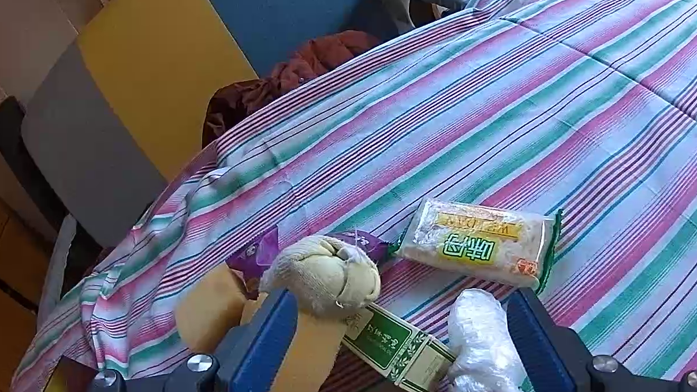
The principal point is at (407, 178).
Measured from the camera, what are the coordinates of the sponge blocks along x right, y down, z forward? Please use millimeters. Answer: (-52, 86, 162)
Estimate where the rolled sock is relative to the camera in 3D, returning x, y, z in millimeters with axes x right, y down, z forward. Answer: (-36, 39, 176)
